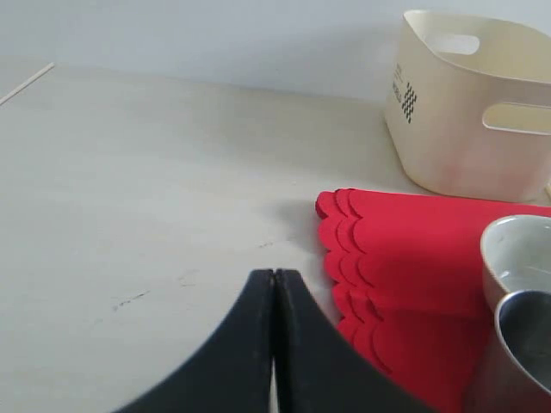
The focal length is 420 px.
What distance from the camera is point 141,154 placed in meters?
0.484

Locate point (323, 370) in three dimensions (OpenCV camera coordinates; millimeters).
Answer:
(8, 30, 70)

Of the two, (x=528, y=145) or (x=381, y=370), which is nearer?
(x=381, y=370)

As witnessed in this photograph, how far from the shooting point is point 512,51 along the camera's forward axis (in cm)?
57.1

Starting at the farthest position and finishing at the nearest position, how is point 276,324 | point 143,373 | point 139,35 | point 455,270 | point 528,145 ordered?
point 139,35
point 528,145
point 455,270
point 143,373
point 276,324

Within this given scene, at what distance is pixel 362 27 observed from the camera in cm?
60.8

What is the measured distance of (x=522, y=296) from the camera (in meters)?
0.245

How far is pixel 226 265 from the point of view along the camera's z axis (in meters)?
0.357

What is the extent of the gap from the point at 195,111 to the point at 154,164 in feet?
0.462

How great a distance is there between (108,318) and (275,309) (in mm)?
251

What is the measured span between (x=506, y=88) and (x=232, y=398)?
1.324ft

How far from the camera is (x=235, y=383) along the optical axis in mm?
65

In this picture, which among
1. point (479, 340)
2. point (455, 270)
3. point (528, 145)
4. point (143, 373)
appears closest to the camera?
point (143, 373)

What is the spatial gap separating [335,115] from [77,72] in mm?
397

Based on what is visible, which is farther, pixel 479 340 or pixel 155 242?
pixel 155 242

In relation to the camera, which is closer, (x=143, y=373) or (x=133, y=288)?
(x=143, y=373)

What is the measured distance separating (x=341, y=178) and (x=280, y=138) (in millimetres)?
106

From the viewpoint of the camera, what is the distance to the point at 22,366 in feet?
0.894

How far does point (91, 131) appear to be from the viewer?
51.6 cm

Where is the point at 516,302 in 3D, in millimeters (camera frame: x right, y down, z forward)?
(139, 66, 246)

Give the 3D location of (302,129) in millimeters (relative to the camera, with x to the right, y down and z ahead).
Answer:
(39, -78, 570)

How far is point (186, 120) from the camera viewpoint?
1.846 ft

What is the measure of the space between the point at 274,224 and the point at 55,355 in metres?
0.204
